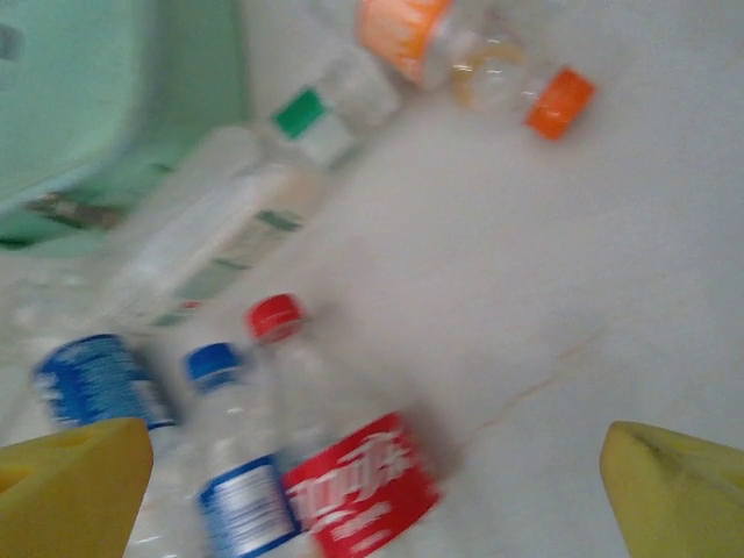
Question: Judging by the photo, is the blue label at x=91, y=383 more to the left or more to the right than the blue-capped bottle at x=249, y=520?
Answer: left

Question: Based on this camera view, which vertical direction (up or down) moves the gripper away from the blue-capped bottle?
Answer: up

Question: As seen in the frame, should the blue-capped bottle be carried up or down to reach the blue label?
Answer: up

